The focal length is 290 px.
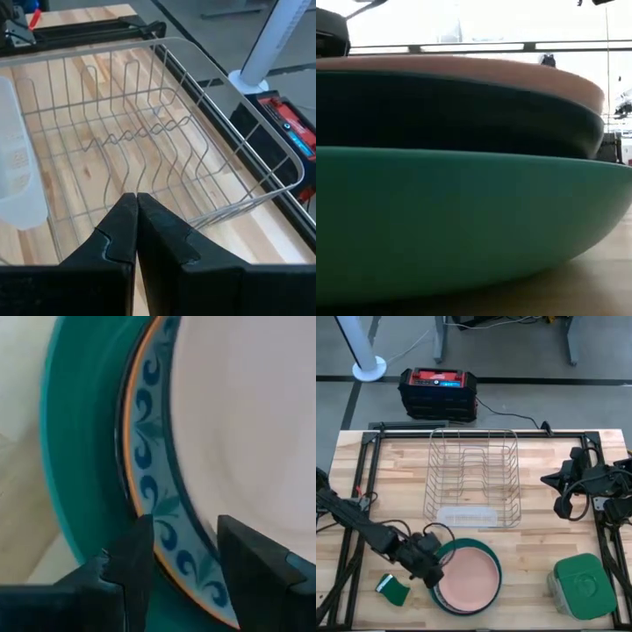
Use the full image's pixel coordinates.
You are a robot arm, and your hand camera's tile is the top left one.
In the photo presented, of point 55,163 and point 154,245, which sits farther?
point 55,163

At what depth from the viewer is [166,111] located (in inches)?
23.74

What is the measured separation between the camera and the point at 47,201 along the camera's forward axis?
1.391ft

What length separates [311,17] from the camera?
3.051 metres

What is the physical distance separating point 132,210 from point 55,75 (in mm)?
601

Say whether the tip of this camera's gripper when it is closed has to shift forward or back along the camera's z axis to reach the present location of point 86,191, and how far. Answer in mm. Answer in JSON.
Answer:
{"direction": "forward", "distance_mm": 340}

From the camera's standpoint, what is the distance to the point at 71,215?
0.419 meters

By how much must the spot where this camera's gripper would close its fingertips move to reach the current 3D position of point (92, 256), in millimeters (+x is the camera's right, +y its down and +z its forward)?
(-8, 4, -50)

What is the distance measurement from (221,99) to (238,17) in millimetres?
1298

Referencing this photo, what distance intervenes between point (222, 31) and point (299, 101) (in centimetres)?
95.6

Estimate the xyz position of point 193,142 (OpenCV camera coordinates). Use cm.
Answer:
(6.5, -2.9, 56.1)

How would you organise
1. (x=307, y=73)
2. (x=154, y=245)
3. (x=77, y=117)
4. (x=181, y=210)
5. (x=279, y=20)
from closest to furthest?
(x=154, y=245)
(x=181, y=210)
(x=77, y=117)
(x=279, y=20)
(x=307, y=73)

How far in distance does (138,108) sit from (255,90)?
1.684m

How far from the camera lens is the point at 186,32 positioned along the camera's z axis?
2.498 m

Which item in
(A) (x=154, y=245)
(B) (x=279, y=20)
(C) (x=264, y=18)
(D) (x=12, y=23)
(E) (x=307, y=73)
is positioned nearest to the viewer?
(A) (x=154, y=245)

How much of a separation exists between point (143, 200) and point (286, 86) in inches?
93.80

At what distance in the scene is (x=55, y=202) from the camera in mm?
426

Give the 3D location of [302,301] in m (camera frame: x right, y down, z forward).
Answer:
(0.018, 0.018, 0.039)

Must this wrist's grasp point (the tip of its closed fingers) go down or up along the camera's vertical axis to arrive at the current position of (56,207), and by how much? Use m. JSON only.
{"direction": "down", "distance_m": 0.058}

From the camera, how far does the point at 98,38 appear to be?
0.710 m

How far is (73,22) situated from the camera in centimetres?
74.3

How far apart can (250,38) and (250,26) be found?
0.227m

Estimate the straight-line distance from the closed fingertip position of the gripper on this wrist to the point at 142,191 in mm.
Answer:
366

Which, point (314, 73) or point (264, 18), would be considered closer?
point (314, 73)

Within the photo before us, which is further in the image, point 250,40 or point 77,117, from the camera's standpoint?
point 250,40

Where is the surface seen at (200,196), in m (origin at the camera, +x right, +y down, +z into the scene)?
(0.068, 0.064, 0.488)

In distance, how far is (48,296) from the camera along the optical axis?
1.33 inches
